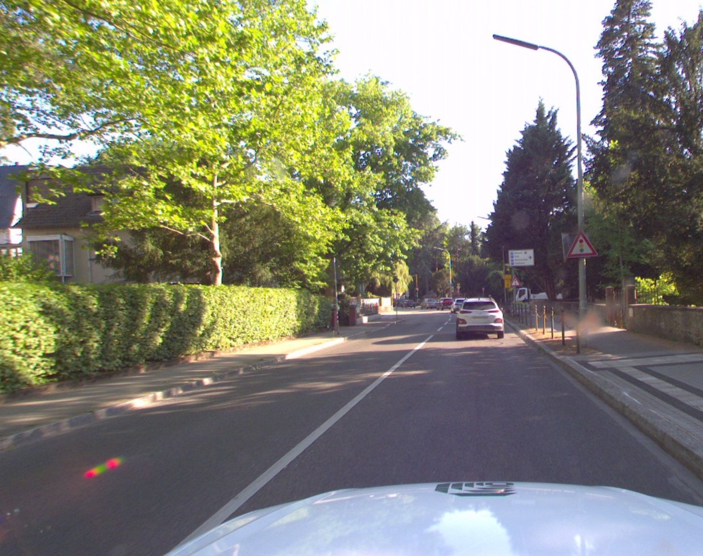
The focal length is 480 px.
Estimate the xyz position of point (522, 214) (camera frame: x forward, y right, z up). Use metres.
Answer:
(37.68, 14.10, 5.20)

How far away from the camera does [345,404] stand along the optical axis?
7104mm

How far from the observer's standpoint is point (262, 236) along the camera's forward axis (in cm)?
2577

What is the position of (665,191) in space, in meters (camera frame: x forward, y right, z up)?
(12.75, 9.33, 2.61)

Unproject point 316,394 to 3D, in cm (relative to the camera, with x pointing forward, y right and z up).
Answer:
(816, -47, -189)

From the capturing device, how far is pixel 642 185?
13.4 meters

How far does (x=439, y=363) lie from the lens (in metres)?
10.9

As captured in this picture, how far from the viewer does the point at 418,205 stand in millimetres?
36908

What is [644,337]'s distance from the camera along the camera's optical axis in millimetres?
12656

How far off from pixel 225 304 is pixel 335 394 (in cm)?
841

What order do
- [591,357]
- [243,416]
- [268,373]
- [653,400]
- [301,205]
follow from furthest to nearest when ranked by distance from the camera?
[301,205] → [268,373] → [591,357] → [243,416] → [653,400]

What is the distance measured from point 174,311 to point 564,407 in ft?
33.7

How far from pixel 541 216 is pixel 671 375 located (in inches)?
1308

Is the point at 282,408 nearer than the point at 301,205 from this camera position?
Yes

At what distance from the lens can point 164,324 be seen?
13000 millimetres

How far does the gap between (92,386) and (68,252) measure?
27.4 m

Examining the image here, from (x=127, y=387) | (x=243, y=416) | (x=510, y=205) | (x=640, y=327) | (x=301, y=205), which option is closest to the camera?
(x=243, y=416)

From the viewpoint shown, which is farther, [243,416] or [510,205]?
[510,205]

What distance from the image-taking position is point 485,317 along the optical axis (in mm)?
17084

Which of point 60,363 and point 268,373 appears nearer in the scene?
point 60,363

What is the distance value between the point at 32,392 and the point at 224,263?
14385mm

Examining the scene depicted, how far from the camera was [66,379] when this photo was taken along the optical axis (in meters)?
10.5

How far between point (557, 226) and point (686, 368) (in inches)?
1132
